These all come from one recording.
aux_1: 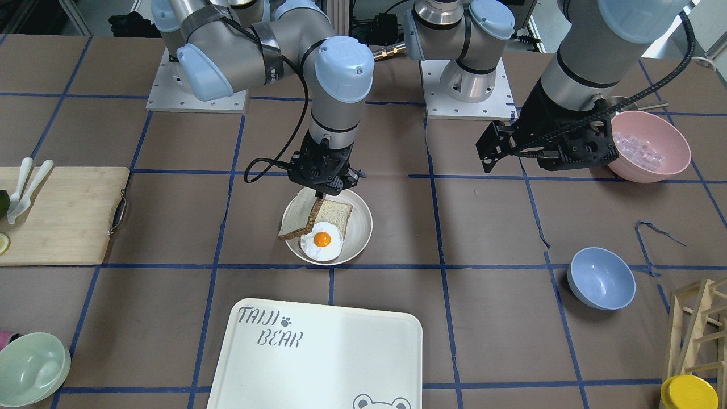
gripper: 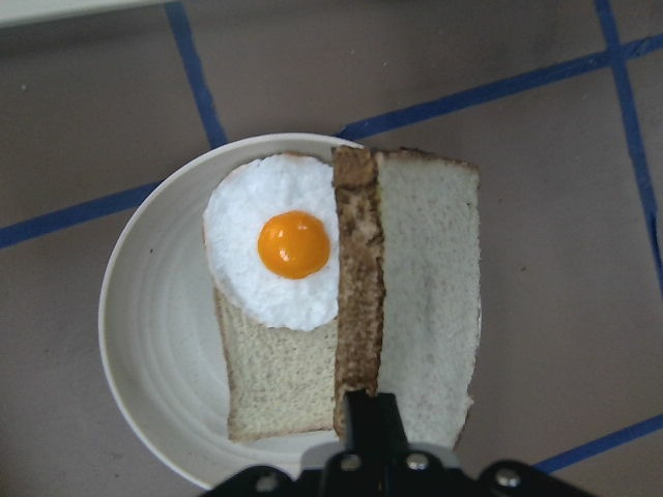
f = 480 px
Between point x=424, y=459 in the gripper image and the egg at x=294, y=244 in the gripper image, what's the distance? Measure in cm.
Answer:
around 14.5 centimeters
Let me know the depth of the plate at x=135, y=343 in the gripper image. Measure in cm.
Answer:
around 25.2 centimeters
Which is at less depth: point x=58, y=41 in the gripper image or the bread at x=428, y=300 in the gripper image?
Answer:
the bread at x=428, y=300 in the gripper image
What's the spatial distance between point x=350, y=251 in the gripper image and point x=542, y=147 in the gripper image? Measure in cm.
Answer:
around 19.3 centimeters
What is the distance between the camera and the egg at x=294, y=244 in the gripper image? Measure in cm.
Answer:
around 24.2 centimeters
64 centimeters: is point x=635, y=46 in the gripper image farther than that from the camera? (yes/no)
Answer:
no
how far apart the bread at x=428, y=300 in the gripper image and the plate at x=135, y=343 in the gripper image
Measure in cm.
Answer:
around 16.6 centimeters
